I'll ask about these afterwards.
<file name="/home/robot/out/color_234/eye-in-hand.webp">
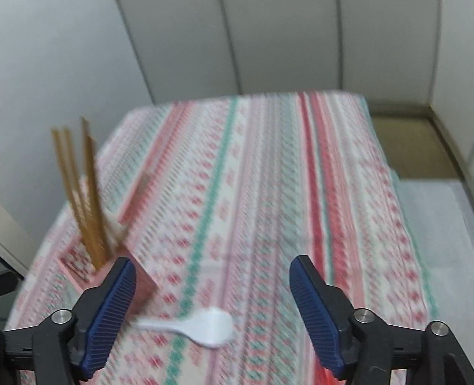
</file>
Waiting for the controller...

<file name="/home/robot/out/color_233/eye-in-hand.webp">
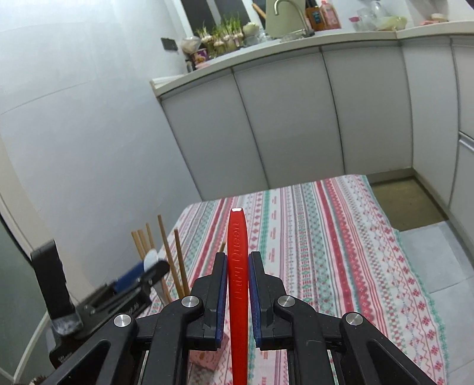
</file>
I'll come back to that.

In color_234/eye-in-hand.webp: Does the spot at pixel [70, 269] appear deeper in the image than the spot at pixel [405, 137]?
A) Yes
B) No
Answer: B
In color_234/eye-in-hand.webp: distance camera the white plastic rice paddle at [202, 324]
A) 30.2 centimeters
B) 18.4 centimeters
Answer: A
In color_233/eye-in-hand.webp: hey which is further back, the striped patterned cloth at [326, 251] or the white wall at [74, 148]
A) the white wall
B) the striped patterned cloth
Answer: A
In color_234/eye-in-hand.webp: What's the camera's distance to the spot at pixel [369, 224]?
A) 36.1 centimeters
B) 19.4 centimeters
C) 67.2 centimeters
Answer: A
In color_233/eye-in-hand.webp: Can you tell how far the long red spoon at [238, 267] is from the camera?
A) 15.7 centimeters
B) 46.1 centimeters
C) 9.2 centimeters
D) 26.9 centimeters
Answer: C
